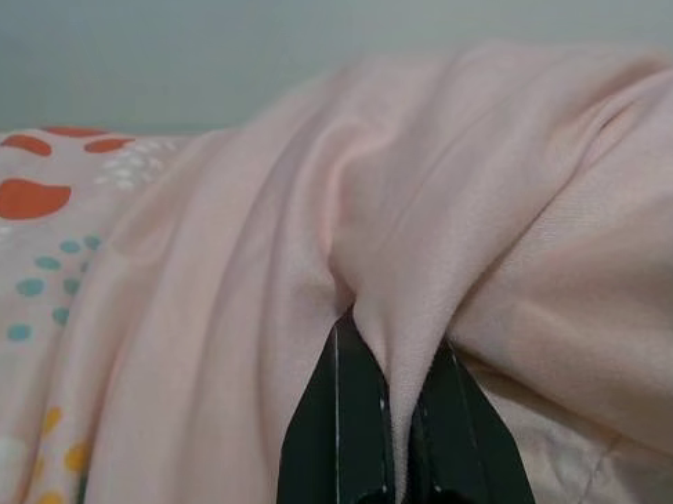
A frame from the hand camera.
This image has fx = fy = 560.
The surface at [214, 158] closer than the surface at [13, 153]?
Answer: Yes
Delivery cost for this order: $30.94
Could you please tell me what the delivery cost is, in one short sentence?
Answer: The delivery cost is $30.94.
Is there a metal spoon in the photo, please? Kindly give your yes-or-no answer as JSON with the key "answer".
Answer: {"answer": "no"}
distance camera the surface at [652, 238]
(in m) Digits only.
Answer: 0.085
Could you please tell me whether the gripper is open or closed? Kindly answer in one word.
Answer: Closed
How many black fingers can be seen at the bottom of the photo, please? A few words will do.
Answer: Two black fingers
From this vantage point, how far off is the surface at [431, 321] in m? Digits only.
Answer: 0.084
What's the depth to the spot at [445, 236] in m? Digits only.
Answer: 0.089
